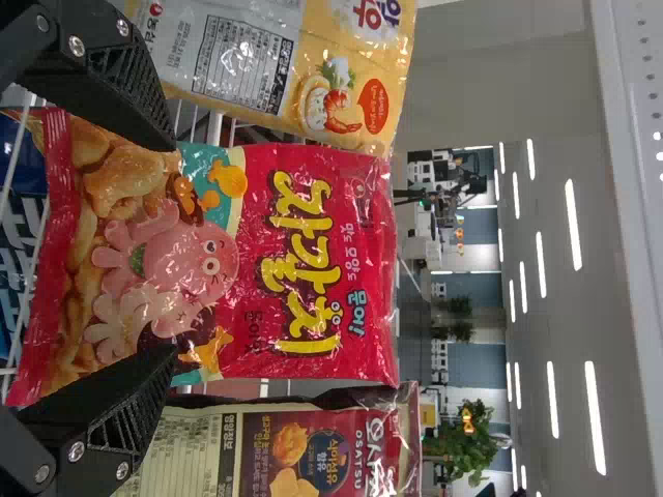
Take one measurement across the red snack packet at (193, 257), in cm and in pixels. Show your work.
Real size ≈ 22.4 cm
Opposite edges: (40, 260), (395, 255)
Size in the image = √((395 − 40)² + (260 − 255)²) = 355 px
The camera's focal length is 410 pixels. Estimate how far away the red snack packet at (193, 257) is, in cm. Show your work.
Depth = focal length × real size / size in the image = 410 × 22.4 / 355 = 25.9 cm
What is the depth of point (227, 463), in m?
0.242
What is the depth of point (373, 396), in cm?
29.6
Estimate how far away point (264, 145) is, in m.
0.282
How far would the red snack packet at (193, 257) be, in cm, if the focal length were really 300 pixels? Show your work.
Depth = focal length × real size / size in the image = 300 × 22.4 / 355 = 18.9 cm
